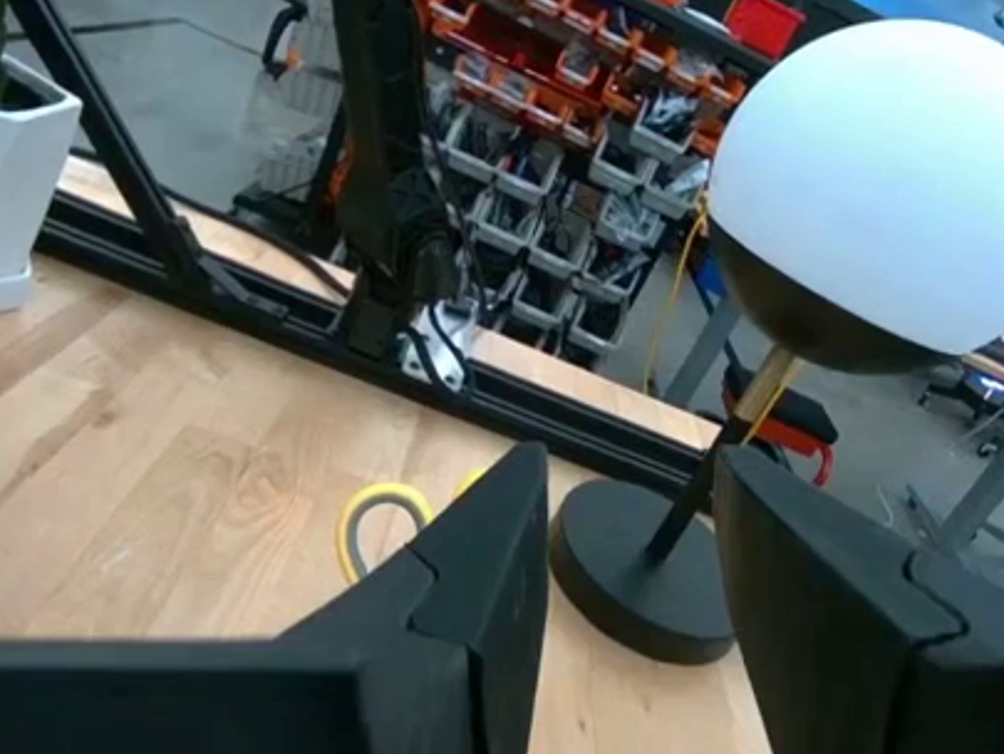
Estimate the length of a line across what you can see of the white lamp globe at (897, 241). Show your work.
Physical span ≈ 18.3 cm
Endpoints: (897, 21), (897, 368)
Span in the image = 368 - 21 = 347 px
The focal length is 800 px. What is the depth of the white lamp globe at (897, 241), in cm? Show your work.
Distance = focal length * physical span / span in the image = 800 * 18.3 / 347 = 42.2 cm
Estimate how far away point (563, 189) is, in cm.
225.3
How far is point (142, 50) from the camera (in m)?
3.828
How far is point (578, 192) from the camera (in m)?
2.256
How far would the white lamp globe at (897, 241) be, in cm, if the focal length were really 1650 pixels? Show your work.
Distance = focal length * physical span / span in the image = 1650 * 18.3 / 347 = 87.0 cm
